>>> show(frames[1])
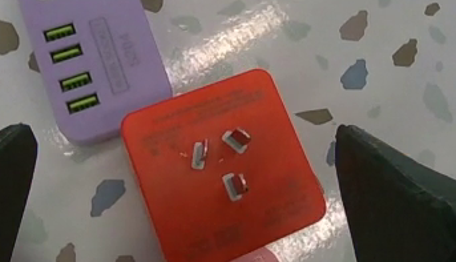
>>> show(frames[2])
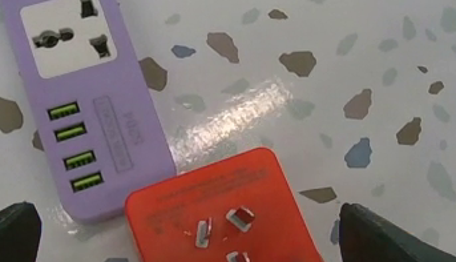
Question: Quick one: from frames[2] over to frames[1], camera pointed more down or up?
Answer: down

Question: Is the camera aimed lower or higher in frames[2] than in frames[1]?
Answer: higher

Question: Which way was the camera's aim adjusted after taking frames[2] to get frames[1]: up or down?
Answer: down

